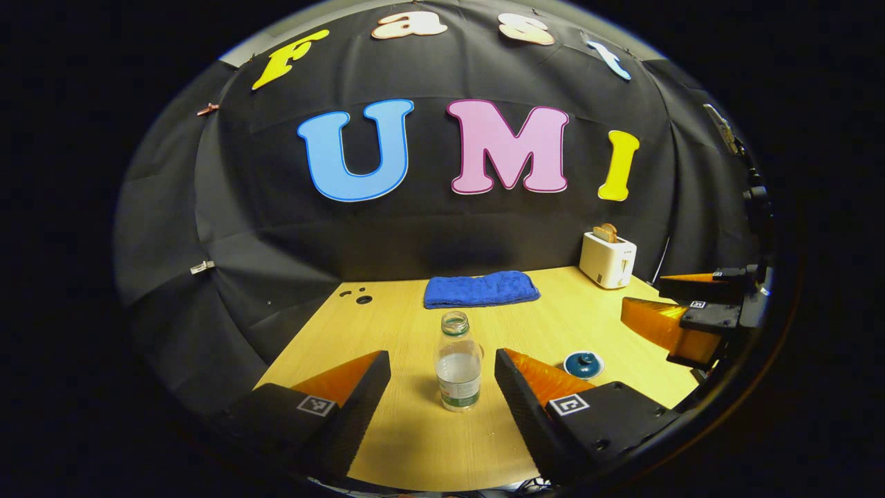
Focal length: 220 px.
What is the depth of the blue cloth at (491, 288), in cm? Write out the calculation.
True size: about 31.9 cm
Edges: (425, 295), (533, 285)
Size in pixels = sqrt((533 - 425)^2 + (295 - 285)^2) = 108 px
Depth = focal length * true size / size in pixels = 220 * 31.9 / 108 = 65.0 cm
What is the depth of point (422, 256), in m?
0.67
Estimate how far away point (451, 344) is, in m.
0.22
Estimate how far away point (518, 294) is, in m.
0.58
